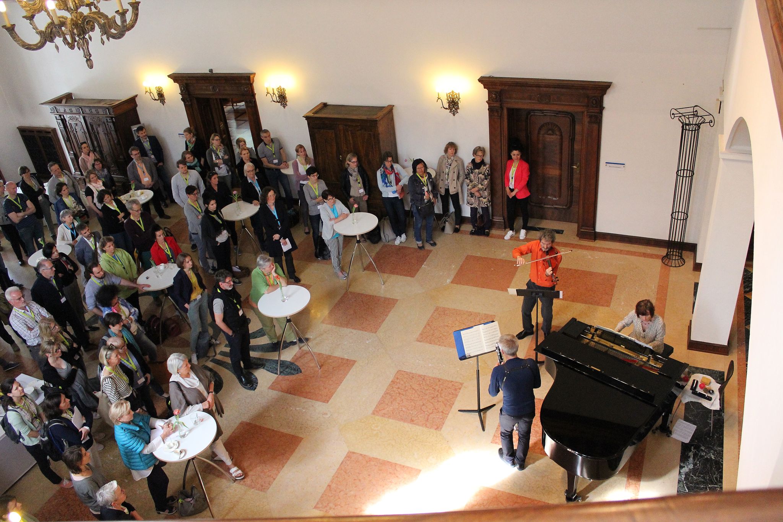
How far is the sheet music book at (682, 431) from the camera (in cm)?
590.2
